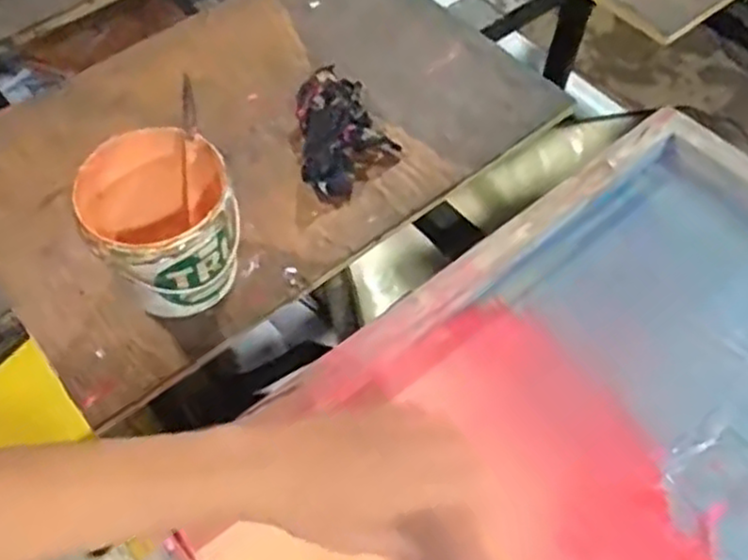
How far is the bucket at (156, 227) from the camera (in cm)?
63.6
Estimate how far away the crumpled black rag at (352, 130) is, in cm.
76.8
